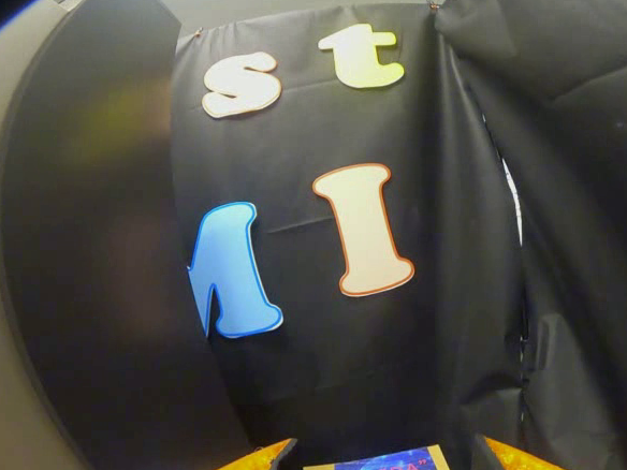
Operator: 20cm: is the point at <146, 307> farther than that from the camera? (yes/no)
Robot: Yes.
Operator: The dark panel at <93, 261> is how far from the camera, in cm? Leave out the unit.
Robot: 29.8
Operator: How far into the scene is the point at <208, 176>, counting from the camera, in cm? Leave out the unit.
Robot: 74.9
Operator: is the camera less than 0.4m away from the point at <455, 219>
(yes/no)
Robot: No.
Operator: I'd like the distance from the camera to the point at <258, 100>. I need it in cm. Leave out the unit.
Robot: 77.5
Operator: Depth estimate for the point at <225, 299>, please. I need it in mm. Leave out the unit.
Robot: 683
